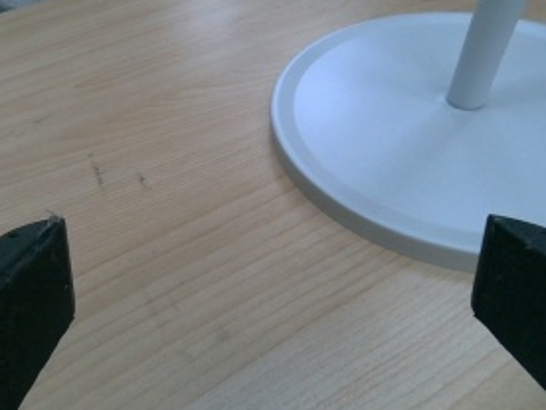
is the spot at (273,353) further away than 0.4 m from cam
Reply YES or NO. NO
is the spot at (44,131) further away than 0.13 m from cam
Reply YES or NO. YES
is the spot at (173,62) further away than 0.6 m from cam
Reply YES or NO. NO
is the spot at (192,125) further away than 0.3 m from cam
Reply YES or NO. NO
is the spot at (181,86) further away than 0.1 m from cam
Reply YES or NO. YES
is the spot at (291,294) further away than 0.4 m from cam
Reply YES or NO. NO
